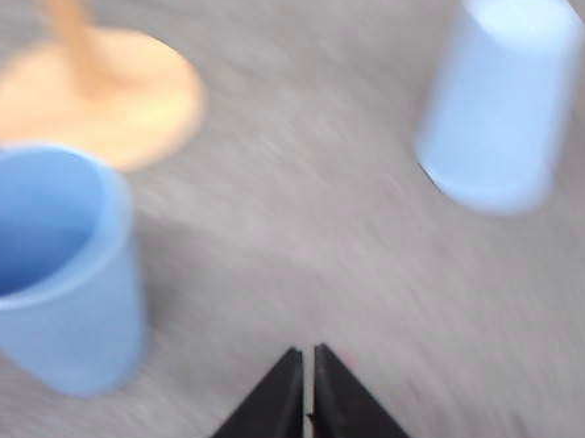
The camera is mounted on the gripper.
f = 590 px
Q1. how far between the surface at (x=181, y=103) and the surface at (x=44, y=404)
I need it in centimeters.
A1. 22.5 cm

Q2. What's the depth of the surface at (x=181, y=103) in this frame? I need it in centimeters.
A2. 43.5 cm

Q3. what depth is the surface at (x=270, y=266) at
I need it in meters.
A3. 0.352 m

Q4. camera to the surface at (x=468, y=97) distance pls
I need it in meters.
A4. 0.340 m

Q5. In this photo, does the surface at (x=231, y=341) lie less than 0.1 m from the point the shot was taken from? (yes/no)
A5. no

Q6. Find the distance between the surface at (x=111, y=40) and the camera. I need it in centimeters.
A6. 47.9 cm

